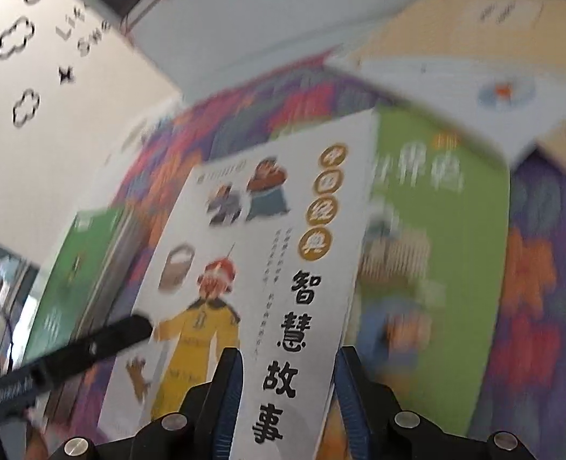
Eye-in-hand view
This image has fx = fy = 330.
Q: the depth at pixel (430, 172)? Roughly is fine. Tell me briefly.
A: Somewhere near 149 millimeters.
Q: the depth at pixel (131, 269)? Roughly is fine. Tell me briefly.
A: Somewhere near 276 millimeters.
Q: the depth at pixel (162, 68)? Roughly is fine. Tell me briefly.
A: Somewhere near 531 millimeters.
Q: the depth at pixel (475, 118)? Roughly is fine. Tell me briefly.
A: Somewhere near 141 millimeters.
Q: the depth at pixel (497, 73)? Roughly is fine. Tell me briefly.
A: Somewhere near 143 millimeters.
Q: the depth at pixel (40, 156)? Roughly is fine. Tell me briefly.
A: Somewhere near 1220 millimeters.
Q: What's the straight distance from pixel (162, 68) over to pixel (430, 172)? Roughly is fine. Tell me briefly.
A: About 549 millimeters apart.
